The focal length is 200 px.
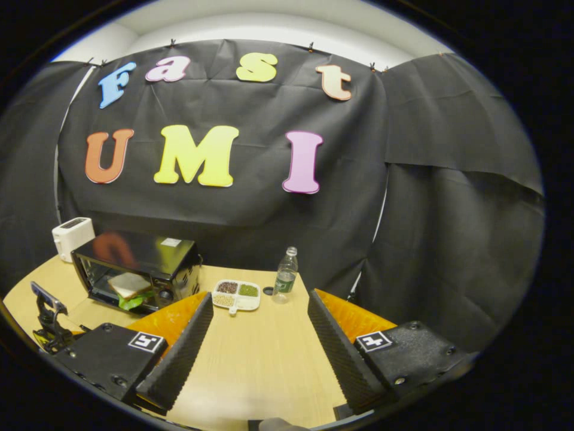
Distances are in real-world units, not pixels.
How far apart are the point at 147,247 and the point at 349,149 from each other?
92.6 cm

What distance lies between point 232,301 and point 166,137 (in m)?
0.793

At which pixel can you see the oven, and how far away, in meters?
(136, 269), 0.326 meters

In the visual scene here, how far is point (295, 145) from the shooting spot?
78.6cm

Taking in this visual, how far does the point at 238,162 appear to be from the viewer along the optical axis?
764 millimetres

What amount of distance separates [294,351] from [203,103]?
1090 millimetres

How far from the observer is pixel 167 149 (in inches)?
26.31

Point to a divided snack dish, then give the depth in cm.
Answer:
(236,295), 56.4 cm

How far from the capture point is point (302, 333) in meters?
0.444

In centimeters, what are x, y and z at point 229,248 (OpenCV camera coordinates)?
(-25.2, 16.9, 82.3)

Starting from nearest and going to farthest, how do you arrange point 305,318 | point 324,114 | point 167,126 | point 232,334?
point 232,334 < point 305,318 < point 167,126 < point 324,114

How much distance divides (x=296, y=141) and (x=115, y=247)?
820 mm

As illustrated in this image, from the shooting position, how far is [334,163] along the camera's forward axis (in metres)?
0.833

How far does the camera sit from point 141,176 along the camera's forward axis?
0.658 metres

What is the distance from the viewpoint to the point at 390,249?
0.807 meters

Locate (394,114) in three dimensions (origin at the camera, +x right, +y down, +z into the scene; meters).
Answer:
(0.606, -0.607, 0.768)

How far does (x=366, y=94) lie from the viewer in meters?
0.781

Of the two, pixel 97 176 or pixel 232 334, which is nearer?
pixel 232 334

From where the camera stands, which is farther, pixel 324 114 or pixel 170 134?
pixel 324 114
